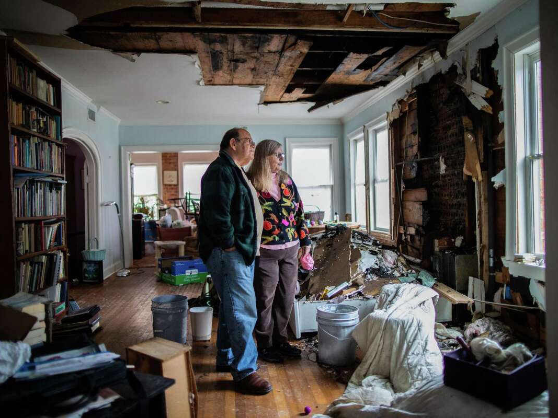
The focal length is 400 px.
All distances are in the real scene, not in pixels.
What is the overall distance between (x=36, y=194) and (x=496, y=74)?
12.7 ft

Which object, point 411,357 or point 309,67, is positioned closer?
point 411,357

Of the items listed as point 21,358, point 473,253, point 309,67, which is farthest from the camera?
point 309,67

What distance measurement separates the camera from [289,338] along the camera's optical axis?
3302 mm

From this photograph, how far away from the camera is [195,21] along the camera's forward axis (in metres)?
3.04

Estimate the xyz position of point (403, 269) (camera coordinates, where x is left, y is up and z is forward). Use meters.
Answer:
(-1.23, -0.60, 3.95)

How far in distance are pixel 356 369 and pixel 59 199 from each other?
10.3 ft

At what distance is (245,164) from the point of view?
8.33 ft

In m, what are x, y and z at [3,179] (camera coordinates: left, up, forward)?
(2.03, 0.22, 2.92)

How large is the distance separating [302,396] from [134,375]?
1255 millimetres

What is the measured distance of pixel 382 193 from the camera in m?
5.60

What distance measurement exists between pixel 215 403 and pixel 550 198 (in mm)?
1924

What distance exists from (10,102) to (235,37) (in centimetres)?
184

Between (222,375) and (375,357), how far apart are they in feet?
3.26

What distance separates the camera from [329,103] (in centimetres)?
606

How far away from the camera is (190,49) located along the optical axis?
3700 mm

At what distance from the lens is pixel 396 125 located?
4.82 metres

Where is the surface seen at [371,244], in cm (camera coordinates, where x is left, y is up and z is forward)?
(-101, -39, 439)

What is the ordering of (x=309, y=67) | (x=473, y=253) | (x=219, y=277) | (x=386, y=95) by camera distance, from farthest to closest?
(x=386, y=95) > (x=309, y=67) > (x=473, y=253) > (x=219, y=277)

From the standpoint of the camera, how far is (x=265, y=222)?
8.86 ft

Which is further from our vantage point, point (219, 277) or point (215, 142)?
point (215, 142)

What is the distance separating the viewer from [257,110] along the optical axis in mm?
6622

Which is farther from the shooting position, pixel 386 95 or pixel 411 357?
pixel 386 95
